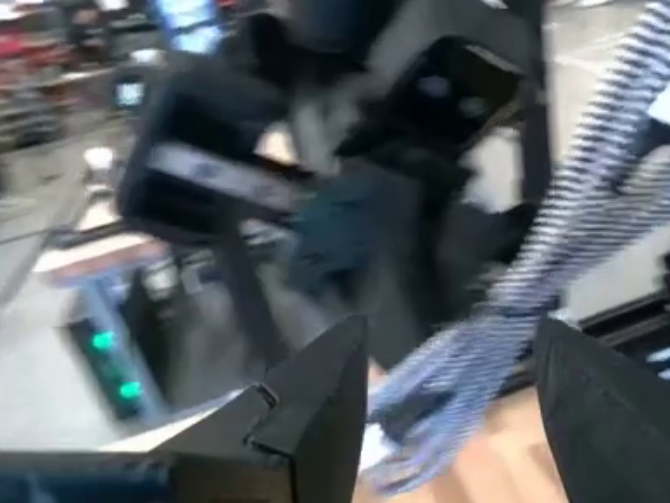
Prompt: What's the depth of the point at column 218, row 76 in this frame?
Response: 17.3 centimetres

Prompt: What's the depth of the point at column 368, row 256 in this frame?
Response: 18.6 centimetres

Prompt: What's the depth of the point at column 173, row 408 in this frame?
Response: 203.4 centimetres

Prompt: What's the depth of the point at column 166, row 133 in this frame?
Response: 17.9 centimetres

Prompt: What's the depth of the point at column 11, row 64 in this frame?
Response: 506.3 centimetres

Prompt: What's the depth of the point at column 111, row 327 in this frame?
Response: 176.9 centimetres

